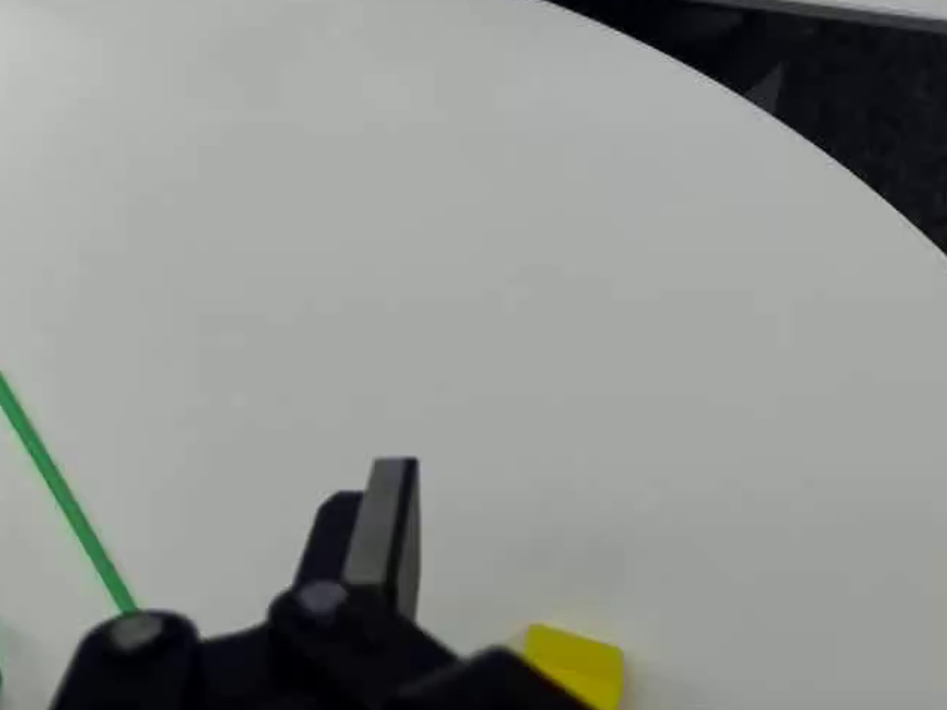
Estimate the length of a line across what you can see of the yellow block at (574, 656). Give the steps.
Physical size ≈ 5.7 cm
Edges: (531, 628), (621, 688)
Size in pixels = √((621 - 531)² + (688 - 628)²) = 108 px
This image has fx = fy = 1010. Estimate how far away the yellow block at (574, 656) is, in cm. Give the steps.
Distance = focal length × physical size / size in pixels = 1010 × 5.7 / 108 = 53.3 cm
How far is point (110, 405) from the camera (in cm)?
55.3
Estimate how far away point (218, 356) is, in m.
0.543
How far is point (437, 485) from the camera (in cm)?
54.1
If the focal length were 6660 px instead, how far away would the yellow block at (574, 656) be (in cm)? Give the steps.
Distance = focal length × physical size / size in pixels = 6660 × 5.7 / 108 = 351.5 cm
